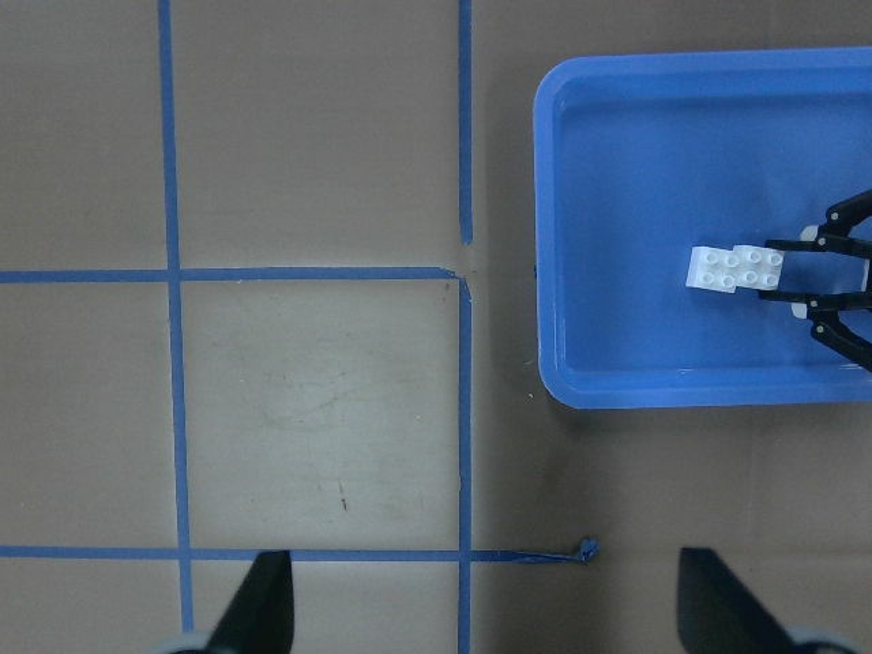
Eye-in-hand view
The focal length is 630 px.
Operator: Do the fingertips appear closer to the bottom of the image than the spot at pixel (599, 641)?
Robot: No
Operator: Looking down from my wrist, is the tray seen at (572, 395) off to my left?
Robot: No
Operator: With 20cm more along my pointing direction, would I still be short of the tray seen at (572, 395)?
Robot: Yes
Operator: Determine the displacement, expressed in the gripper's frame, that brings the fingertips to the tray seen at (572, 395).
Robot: 8.8cm right, 3.1cm down and 32.8cm forward
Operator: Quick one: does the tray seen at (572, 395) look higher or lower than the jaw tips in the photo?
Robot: Higher
